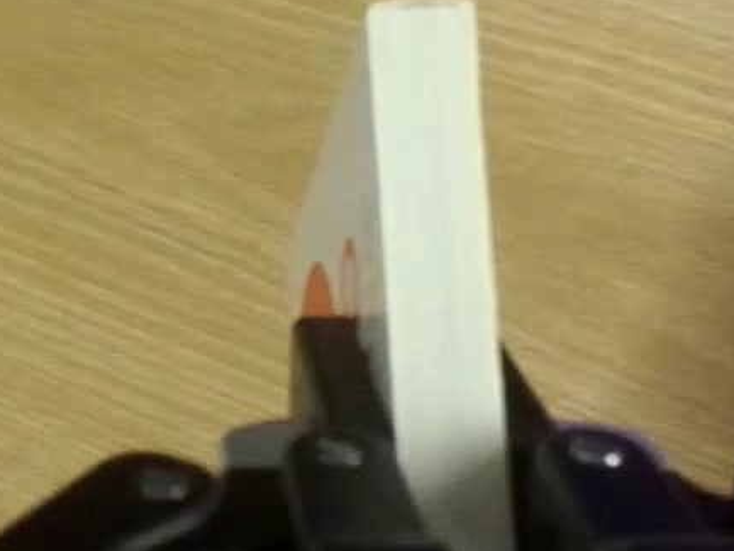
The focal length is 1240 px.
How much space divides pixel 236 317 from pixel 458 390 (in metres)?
0.25

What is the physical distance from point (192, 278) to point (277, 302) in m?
0.03

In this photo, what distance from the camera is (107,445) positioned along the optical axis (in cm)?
38.9

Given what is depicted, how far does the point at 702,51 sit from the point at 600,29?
0.103 feet

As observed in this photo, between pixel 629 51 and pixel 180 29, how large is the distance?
0.14m

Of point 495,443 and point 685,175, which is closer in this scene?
point 495,443

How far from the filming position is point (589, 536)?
11.6 centimetres

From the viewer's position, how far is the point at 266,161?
394mm

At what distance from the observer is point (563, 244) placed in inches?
15.73

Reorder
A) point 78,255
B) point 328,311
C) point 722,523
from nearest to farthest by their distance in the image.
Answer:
point 722,523, point 328,311, point 78,255

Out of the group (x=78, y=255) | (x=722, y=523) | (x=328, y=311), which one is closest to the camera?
(x=722, y=523)

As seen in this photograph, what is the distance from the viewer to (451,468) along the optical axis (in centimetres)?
14.1

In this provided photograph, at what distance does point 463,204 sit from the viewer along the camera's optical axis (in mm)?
148

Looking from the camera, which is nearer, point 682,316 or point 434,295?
point 434,295

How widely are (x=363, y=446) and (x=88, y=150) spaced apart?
281mm

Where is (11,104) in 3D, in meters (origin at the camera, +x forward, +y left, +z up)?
(0.389, 0.115, 0.055)

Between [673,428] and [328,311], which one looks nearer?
[328,311]

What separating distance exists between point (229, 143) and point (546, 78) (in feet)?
0.33

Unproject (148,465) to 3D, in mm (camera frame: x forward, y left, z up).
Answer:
(120, 21, -19)

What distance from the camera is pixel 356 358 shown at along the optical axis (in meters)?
0.16

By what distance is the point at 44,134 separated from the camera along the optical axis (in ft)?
1.28

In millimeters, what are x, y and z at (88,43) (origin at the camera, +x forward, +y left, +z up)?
(392, 89, 75)

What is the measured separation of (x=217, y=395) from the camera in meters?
0.39
